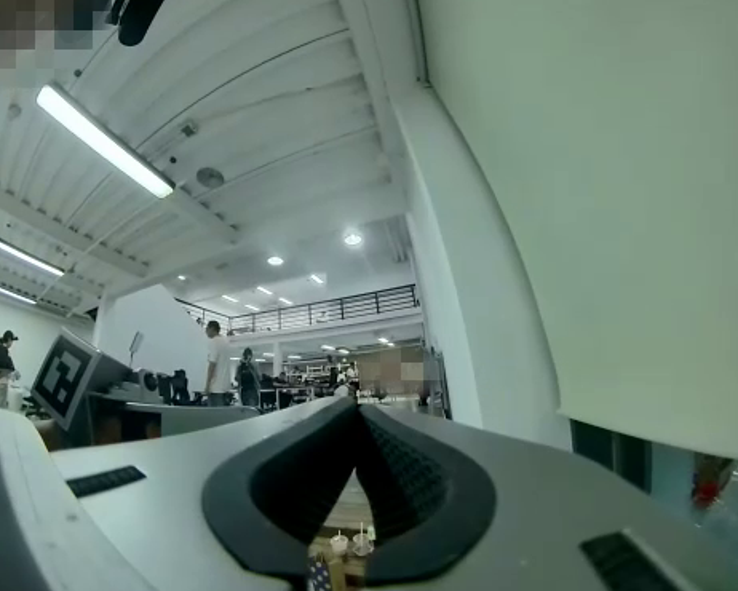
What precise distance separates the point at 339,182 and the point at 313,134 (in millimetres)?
531

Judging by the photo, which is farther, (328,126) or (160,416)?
(328,126)

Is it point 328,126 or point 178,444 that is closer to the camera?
point 178,444

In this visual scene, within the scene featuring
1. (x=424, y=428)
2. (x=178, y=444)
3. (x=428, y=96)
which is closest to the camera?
(x=178, y=444)

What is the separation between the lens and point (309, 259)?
3749mm

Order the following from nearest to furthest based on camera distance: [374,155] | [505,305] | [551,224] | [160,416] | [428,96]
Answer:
[160,416] → [551,224] → [505,305] → [428,96] → [374,155]

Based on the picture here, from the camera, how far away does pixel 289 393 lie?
4.526 metres

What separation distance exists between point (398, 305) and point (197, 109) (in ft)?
12.695

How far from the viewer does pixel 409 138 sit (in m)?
0.877

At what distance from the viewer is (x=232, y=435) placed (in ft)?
0.235

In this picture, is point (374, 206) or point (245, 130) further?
point (374, 206)

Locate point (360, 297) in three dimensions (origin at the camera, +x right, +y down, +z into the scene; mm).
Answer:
(-164, 47, 4475)

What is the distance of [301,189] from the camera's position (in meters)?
1.983

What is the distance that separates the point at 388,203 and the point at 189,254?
2.402m

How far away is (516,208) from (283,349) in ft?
15.300

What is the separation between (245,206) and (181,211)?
597mm

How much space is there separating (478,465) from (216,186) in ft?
6.005

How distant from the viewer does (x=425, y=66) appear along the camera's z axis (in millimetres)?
862

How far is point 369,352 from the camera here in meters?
4.223

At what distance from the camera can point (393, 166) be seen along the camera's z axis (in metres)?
1.678

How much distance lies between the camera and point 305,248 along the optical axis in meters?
3.484

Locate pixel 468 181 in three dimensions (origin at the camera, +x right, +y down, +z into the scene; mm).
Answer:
(347, -391, 750)

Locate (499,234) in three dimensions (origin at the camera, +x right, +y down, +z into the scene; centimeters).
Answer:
(39.9, -18.5, 67.5)
